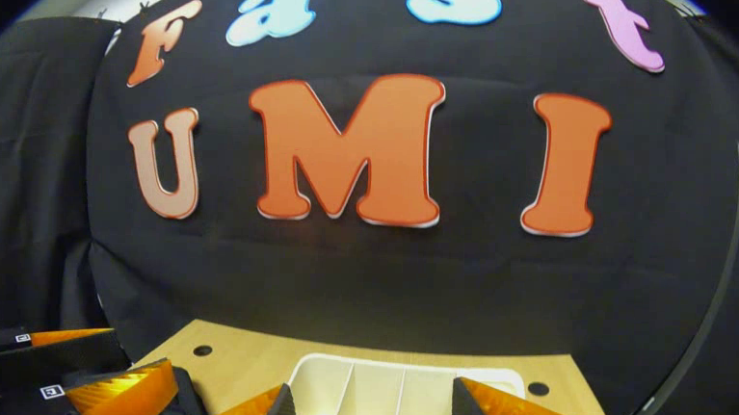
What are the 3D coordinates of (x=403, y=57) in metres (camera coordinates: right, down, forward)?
(0.059, -0.301, 0.480)

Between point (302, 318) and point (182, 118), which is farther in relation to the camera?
point (302, 318)

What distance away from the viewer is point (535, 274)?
1.743 feet

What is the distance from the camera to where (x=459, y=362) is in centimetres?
62.0

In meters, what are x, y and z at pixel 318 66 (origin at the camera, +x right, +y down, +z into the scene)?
(-0.088, -0.298, 0.511)

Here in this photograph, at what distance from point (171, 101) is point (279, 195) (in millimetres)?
384

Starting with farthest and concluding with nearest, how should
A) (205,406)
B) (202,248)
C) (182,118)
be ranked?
1. (202,248)
2. (182,118)
3. (205,406)

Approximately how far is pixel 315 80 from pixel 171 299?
2.549ft

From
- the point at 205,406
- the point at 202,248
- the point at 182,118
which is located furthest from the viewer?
the point at 202,248

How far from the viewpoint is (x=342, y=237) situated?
588 mm

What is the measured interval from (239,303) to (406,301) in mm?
420

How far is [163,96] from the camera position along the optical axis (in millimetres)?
574

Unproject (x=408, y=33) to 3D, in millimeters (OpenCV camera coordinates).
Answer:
(70, -358, 468)

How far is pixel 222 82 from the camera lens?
545 millimetres

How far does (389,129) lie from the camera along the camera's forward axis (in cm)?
51.1

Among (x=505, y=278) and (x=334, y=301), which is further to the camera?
(x=334, y=301)

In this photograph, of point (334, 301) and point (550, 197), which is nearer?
point (550, 197)

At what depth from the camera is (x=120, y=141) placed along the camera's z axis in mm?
628

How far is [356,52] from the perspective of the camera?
49.3cm

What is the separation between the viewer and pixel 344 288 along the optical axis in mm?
623

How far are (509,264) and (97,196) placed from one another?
114.1cm

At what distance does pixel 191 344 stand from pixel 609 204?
41.22 inches

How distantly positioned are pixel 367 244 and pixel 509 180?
292 mm
